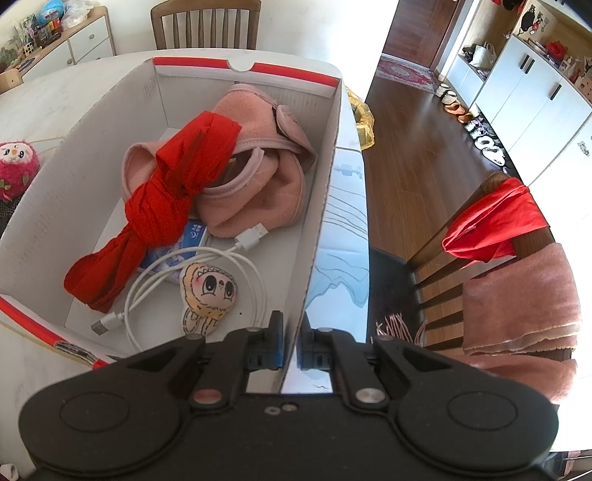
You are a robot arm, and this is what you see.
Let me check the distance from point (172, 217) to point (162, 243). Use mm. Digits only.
21
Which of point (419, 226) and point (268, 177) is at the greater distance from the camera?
point (419, 226)
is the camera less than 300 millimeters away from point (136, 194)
yep
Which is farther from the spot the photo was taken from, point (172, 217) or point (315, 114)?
point (315, 114)
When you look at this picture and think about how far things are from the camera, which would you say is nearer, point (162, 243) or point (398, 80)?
point (162, 243)
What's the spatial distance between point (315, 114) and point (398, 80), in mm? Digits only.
2321
